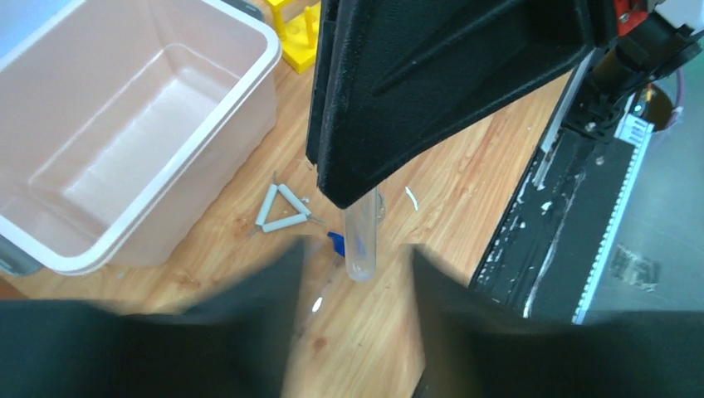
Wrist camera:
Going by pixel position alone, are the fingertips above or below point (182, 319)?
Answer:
In the photo, the fingertips are above point (182, 319).
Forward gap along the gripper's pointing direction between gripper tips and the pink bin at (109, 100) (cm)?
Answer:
29.3 centimetres more.
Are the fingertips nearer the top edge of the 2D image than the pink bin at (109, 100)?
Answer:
No.
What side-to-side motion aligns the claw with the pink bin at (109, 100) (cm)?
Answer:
Probably 31.5 centimetres left.
